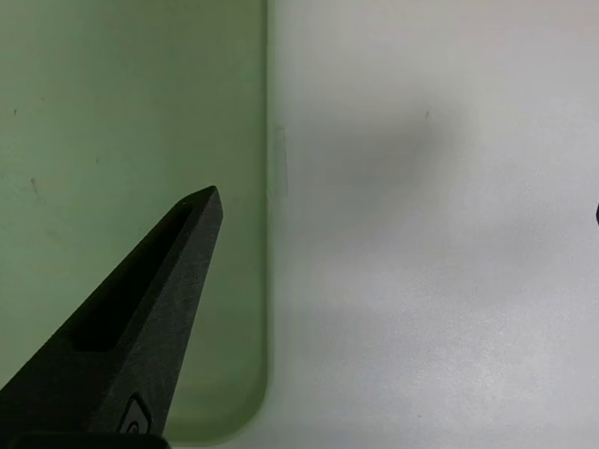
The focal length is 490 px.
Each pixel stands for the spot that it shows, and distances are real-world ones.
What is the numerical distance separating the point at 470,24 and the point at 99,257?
0.20 m

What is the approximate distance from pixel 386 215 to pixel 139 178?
11.1 cm

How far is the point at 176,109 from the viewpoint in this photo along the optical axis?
0.739ft

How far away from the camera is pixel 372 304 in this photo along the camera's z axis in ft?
0.73

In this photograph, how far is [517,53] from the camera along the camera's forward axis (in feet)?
0.68

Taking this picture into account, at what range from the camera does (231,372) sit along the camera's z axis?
232 mm

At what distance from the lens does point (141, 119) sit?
0.746 feet

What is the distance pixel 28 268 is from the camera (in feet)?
0.78

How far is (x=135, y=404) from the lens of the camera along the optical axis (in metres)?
0.08

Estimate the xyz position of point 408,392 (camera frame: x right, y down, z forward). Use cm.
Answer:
(5.1, 7.9, 22.6)

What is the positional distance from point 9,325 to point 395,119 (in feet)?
0.65

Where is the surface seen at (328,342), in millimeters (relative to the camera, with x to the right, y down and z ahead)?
(14, 54, 228)

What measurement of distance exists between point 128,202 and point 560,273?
0.20 meters

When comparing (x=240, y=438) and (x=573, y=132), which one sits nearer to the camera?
(x=573, y=132)

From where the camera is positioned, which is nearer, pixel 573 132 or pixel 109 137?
pixel 573 132

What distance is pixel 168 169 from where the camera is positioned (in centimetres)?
22.8

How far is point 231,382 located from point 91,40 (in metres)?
0.17

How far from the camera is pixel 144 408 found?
0.267 feet

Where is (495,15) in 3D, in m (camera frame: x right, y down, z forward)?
(0.087, -0.093, 0.208)

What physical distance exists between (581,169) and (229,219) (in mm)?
162
